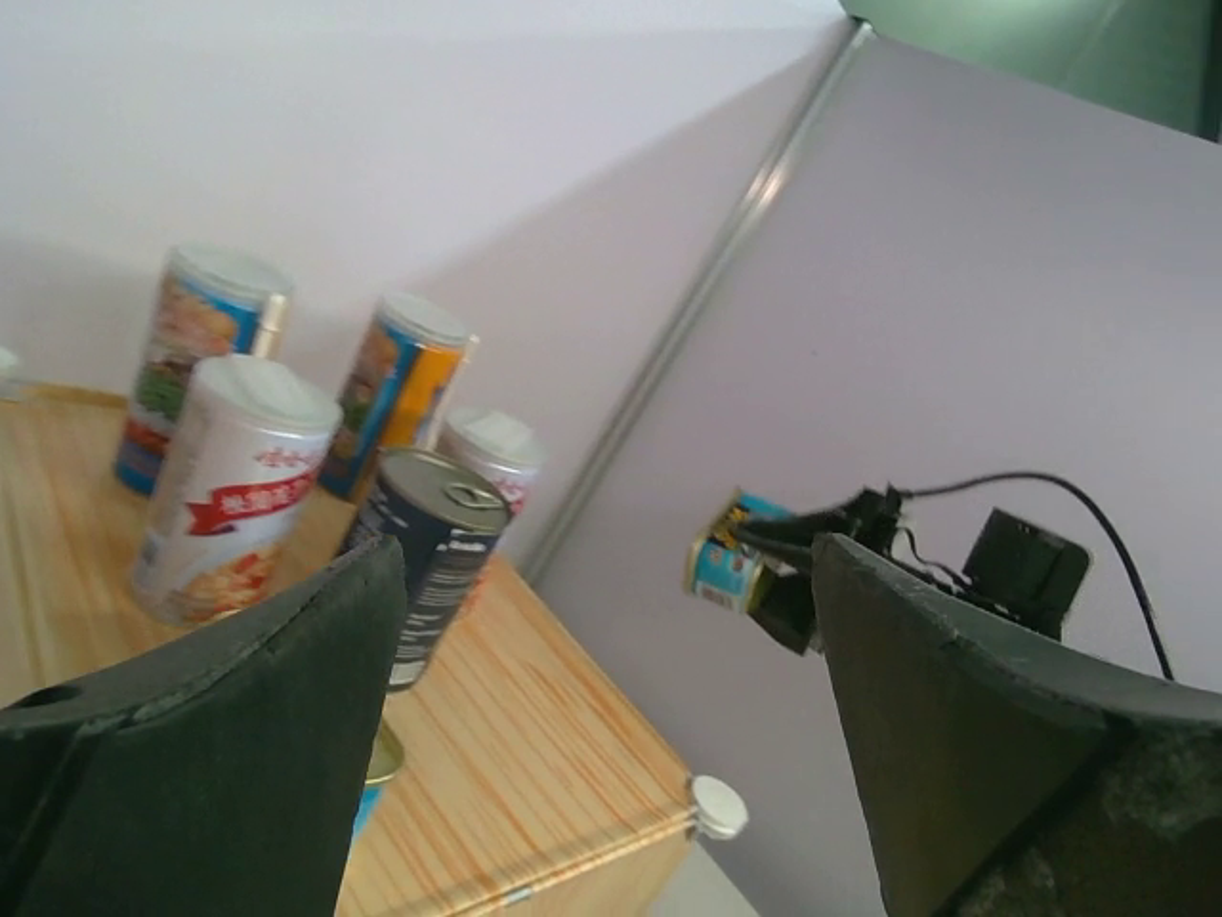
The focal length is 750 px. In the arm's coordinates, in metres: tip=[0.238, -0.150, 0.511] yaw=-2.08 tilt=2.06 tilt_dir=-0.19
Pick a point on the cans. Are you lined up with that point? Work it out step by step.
Cans: pixel (230, 488)
Going straight down, the gripper lands: below the image
Error right in the image: about -0.126 m
Error up in the image: about 0.179 m
Image right, in the arm's axes = (cos(yaw), sin(yaw)) = (cos(-2.08), sin(-2.08)) = (-0.487, -0.873)
Image up, in the arm's axes = (-sin(yaw), cos(yaw)) = (0.873, -0.487)
Move = error right * image right + error up * image up = -0.126 * (-0.487, -0.873) + 0.179 * (0.873, -0.487) = (0.218, 0.023) m
Goal = tip + move = (0.238, -0.150) + (0.218, 0.023) = (0.456, -0.127) m
Length of the move = sqrt(0.218^2 + 0.023^2) = 0.219 m
Lined up (within 0.02 m)? 0.219 >= 0.02, so no
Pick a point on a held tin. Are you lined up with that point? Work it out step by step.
Held tin: pixel (732, 554)
Going straight down, the gripper lands: below the image
Error right in the image: about 0.155 m
Error up in the image: about 0.358 m
Image right, in the arm's axes = (cos(yaw), sin(yaw)) = (cos(-2.08), sin(-2.08)) = (-0.487, -0.873)
Image up, in the arm's axes = (-sin(yaw), cos(yaw)) = (0.873, -0.487)
Move = error right * image right + error up * image up = 0.155 * (-0.487, -0.873) + 0.358 * (0.873, -0.487) = (0.237, -0.310) m
Goal = tip + move = (0.238, -0.150) + (0.237, -0.310) = (0.475, -0.460) m
Length of the move = sqrt(0.237^2 + (-0.310)^2) = 0.390 m
Lined up (within 0.02 m)? 0.390 >= 0.02, so no
